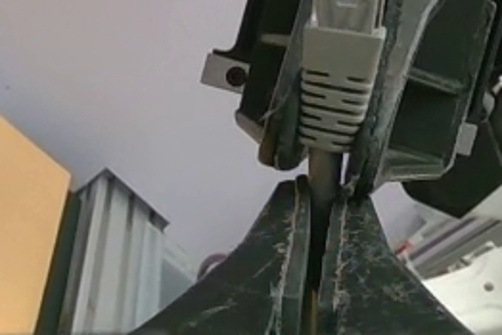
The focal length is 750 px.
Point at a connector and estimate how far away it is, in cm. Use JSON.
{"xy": [342, 43], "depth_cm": 12.7}
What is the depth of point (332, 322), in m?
0.081
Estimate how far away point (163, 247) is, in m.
0.769
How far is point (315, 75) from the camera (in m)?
0.130
